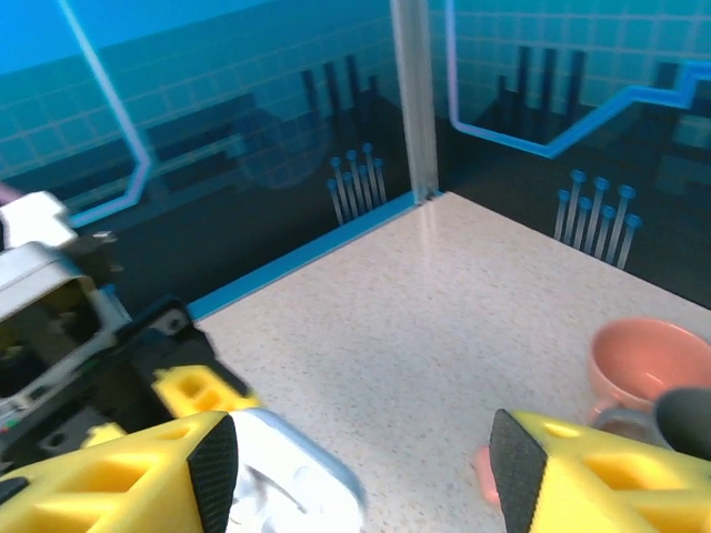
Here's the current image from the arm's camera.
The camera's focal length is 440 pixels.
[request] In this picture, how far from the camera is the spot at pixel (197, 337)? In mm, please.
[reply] It's roughly 221 mm from the lens.
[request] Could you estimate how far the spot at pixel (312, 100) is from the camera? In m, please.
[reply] It's 0.749 m away.
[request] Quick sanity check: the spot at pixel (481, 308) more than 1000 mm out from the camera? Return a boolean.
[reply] false
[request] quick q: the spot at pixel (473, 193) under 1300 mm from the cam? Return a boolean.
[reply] true
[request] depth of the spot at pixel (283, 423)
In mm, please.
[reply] About 157 mm from the camera.
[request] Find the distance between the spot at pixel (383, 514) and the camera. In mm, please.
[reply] Around 438 mm.
